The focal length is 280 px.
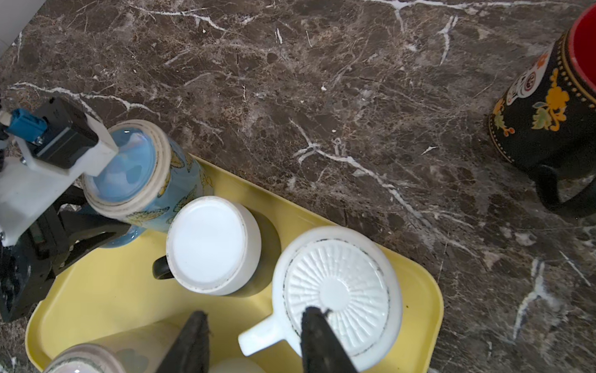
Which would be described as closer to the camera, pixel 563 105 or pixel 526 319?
pixel 563 105

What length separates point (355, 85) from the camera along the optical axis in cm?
35.8

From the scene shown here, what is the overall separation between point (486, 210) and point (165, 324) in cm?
34.3

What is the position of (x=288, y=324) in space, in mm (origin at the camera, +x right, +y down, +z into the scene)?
(-9, 90, 212)

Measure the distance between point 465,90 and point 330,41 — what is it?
0.549 ft

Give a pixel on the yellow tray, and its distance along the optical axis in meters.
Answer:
[109, 292], 0.309 meters

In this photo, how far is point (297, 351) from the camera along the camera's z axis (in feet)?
0.695

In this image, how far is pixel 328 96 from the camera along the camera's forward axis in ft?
1.171

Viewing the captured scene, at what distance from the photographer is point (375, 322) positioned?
8.23 inches

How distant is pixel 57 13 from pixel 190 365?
2.139ft

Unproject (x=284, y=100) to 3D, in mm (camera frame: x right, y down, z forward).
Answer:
(-20, -105, 360)

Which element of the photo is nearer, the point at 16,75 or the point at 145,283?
the point at 145,283

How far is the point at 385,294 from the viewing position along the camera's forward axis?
0.212m

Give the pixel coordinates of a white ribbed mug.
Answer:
[337, 288]

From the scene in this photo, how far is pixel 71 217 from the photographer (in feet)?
0.675

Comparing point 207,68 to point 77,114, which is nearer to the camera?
point 77,114

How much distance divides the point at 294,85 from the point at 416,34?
16.3 centimetres

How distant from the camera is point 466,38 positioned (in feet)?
1.194

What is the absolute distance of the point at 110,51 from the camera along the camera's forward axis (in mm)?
404
